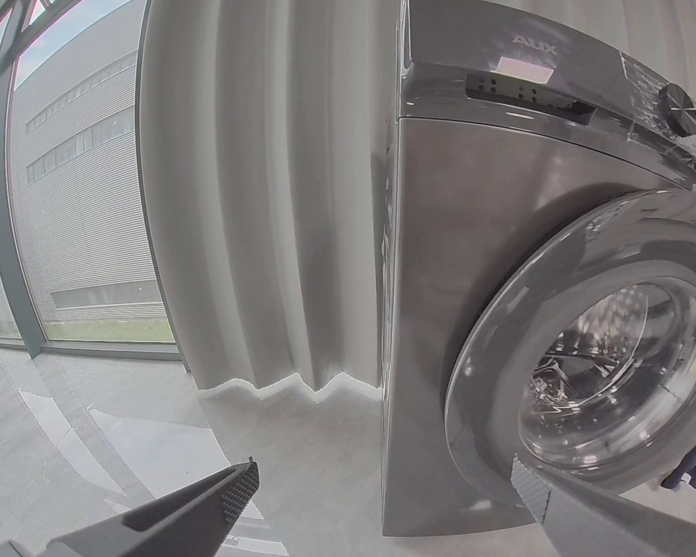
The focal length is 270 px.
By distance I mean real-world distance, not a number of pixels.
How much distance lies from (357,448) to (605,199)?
0.780 meters

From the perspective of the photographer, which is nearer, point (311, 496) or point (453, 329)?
point (453, 329)

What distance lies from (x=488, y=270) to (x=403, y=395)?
0.540 feet

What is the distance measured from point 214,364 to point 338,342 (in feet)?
1.555

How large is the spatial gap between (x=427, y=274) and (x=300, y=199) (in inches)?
22.13

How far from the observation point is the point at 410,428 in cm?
30.1

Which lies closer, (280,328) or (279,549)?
(279,549)

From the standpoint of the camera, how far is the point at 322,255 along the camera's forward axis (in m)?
0.796

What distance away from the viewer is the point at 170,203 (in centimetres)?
74.5

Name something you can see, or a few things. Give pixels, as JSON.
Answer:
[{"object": "tall window", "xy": [66, 169]}]

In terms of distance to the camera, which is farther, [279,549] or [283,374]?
[283,374]

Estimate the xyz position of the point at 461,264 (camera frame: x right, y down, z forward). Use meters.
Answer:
(0.102, -0.015, 0.236)

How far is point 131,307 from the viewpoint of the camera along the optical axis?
1168 millimetres

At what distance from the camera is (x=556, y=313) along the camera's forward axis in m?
0.212

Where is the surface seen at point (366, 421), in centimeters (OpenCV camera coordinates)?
(5.0, 44.4, 77.6)

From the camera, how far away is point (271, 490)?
1.831 ft

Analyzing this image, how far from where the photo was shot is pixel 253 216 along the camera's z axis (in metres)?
0.774

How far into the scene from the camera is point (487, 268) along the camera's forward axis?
23.4 centimetres
